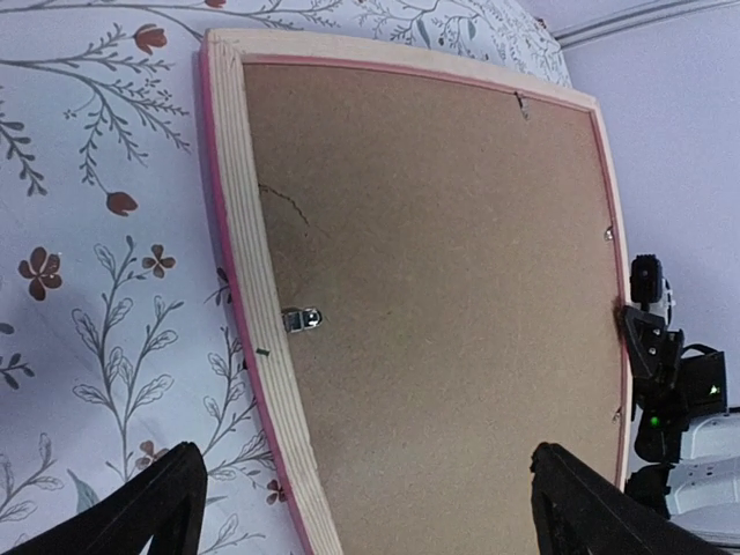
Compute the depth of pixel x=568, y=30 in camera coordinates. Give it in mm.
Estimated at 575 millimeters.
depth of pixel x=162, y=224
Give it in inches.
About 5.4 inches.
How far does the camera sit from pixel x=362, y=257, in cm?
Close to 18.2 centimeters.
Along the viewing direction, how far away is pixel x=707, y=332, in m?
It's about 0.504 meters away.
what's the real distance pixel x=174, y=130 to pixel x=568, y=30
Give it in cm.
Somewhere around 74.3 centimeters.
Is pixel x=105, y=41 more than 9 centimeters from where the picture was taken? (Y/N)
Y
